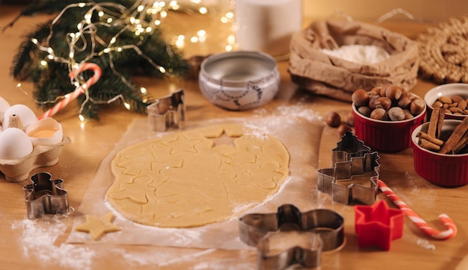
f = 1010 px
From where the picture was taken, the candy cane located at (419, 219) is about 111.6 centimeters away.
In this image, the depth of the rolled dough located at (197, 176) is roughly 121.6 centimeters.
Measured from the camera, the parchment paper located at (219, 231) is 111.5 centimeters away.
The actual distance between the candy cane located at (419, 219) and the parchment paper located at (219, 231) is close to 22.0 centimeters.
The red plastic star cookie cutter located at (377, 224) lies at roughly 107.9 centimeters from the camera.
Along the camera's viewing axis, the spot at pixel (108, 223) is 112.8 centimeters out.
The 3D distance between the red plastic star cookie cutter located at (377, 224) and the rolled dough located at (197, 176) comes to 24.4 centimeters.
